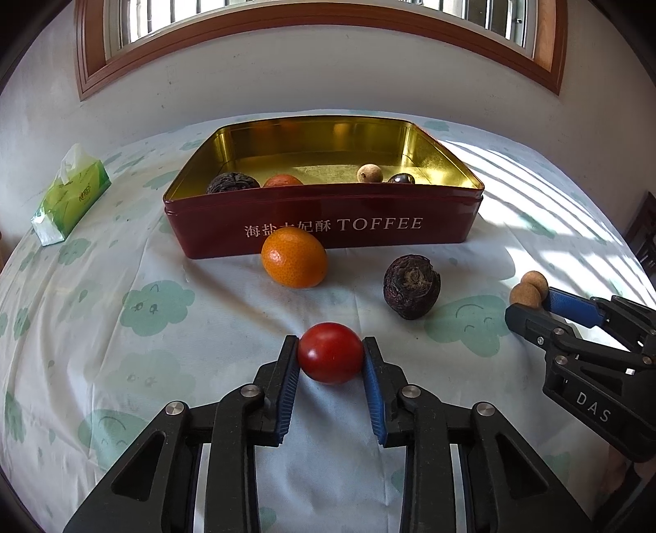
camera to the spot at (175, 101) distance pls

46.2 cm

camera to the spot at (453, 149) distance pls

33.7 cm

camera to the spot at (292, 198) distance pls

14.3 cm

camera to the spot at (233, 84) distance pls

46.2 cm

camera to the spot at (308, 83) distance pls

48.2 cm

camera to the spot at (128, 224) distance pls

20.3 cm

